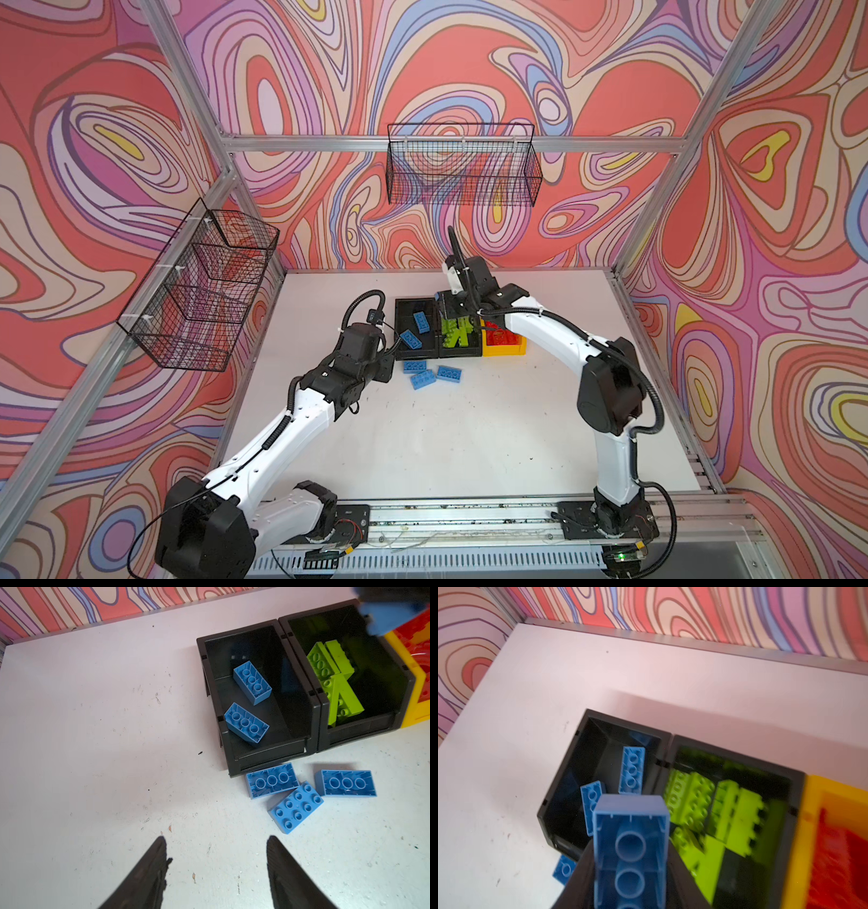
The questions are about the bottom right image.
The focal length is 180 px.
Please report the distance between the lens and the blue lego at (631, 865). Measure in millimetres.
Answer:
75 mm
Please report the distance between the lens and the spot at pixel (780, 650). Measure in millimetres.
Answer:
331 mm
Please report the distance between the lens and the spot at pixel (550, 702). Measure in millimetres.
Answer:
347 mm
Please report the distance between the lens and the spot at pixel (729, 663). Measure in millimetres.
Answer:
317 mm
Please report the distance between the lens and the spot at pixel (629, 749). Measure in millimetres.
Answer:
265 mm
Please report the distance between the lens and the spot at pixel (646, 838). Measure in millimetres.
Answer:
80 mm
